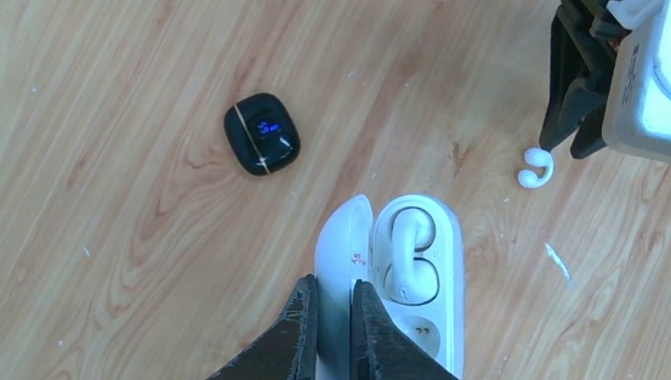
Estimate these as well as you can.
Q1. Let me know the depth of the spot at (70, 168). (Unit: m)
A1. 0.375 m

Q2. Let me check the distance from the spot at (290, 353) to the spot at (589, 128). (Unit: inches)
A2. 10.4 in

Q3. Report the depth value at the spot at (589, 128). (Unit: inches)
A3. 11.7 in

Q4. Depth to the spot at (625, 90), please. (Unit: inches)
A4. 6.6 in

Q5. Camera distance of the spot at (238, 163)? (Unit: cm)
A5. 37.2 cm

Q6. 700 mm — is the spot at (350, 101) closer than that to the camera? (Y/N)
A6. Y

